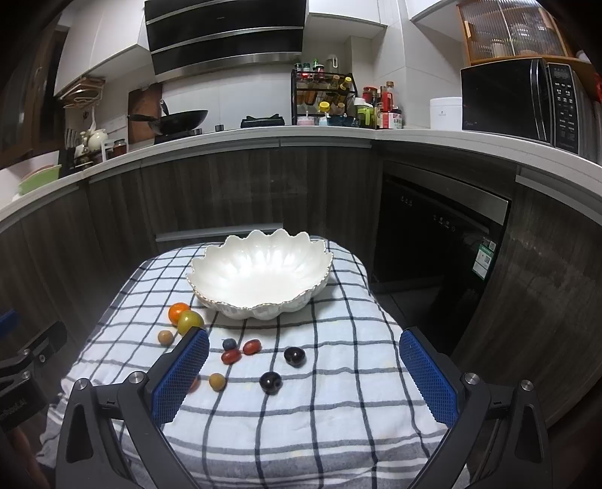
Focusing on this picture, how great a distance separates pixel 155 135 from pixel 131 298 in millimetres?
932

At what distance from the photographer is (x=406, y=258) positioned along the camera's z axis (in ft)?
2.451

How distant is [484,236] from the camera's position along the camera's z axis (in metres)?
0.372

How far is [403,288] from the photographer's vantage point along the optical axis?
77.9 centimetres

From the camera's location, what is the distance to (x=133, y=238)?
866 millimetres

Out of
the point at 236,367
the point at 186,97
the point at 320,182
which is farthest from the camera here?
the point at 186,97

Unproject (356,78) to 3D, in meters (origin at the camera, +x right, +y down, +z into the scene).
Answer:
(0.302, -1.034, 1.008)

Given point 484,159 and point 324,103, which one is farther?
point 324,103

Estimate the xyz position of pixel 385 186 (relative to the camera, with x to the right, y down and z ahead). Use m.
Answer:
(0.315, -0.285, 0.834)

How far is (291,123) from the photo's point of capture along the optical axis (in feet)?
3.981

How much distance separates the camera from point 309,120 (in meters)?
0.963

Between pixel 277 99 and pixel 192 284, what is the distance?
48.96 inches

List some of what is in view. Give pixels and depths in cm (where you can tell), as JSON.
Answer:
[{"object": "blueberry", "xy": [229, 343], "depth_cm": 32.3}, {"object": "green apple", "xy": [190, 322]}, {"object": "dishwasher", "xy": [432, 241], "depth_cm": 57.6}, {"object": "white scalloped bowl", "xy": [259, 277], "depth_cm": 50.0}, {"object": "checked cloth", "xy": [320, 395], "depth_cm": 25.3}, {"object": "white counter", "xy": [263, 135], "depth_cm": 74.0}]

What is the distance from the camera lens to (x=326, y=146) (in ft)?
2.646

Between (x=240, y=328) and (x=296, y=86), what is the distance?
1164 millimetres

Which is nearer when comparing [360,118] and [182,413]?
[182,413]

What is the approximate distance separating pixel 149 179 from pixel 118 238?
35.5 cm

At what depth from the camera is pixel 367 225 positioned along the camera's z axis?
98.9 centimetres
